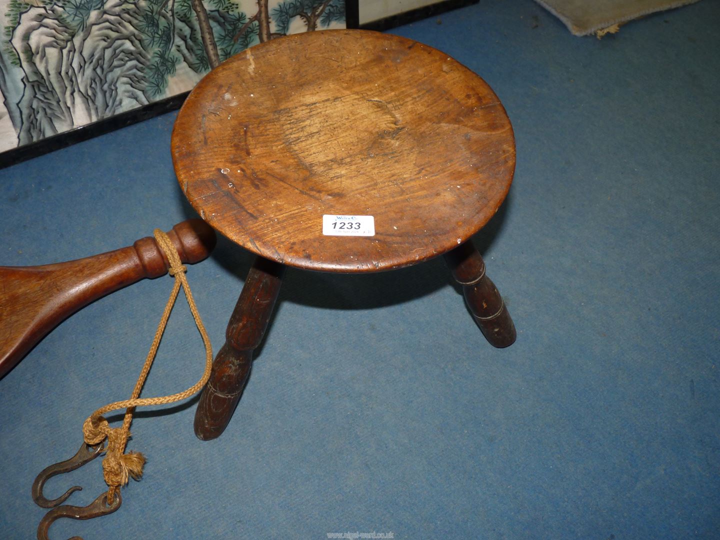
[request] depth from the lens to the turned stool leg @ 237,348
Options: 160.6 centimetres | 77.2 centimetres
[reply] 77.2 centimetres
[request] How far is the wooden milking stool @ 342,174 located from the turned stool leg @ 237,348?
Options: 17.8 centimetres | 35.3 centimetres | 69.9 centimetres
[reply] 17.8 centimetres
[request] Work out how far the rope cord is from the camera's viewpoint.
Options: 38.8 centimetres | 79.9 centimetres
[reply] 79.9 centimetres
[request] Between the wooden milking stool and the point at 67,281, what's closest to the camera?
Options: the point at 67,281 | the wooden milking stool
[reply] the wooden milking stool
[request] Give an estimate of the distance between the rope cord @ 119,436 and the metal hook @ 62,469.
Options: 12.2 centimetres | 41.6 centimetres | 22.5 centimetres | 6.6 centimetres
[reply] 6.6 centimetres
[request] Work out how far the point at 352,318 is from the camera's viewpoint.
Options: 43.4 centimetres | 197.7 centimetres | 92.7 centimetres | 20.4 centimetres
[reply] 92.7 centimetres
